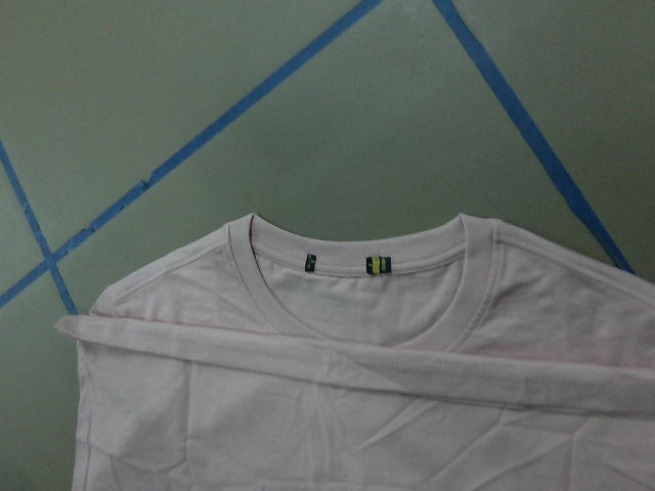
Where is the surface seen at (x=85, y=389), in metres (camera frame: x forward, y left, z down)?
(0.411, 0.211, 0.126)

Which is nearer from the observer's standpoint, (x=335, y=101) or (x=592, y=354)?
(x=592, y=354)

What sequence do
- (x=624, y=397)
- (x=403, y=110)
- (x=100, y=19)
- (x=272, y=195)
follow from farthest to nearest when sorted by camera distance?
(x=100, y=19) > (x=272, y=195) > (x=403, y=110) > (x=624, y=397)

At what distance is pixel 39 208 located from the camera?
43.3 centimetres

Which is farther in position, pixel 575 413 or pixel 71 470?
pixel 71 470

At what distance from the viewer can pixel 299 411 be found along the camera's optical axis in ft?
1.119

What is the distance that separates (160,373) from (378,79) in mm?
282

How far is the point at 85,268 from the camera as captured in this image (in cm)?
41.2

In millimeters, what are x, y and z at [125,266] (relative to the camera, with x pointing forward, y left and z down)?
(397, 171, 19)

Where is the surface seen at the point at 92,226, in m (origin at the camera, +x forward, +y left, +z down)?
(0.410, 0.205, -0.015)

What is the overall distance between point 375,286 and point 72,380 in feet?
0.949

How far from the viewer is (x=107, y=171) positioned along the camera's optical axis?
405 mm

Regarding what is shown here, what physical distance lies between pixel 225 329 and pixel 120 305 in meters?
0.104

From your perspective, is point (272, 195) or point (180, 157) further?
point (180, 157)

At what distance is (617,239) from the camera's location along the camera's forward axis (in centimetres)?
27.3

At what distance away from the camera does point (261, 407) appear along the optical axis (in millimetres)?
351

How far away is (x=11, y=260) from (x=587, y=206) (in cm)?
48.3

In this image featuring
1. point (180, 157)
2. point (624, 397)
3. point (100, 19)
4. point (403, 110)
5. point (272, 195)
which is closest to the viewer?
point (624, 397)

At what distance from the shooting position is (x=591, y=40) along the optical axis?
0.912ft

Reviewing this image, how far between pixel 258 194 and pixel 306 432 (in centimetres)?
17.6

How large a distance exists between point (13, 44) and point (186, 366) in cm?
35.1

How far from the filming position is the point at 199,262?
1.216 ft

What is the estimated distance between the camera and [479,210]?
29.9cm
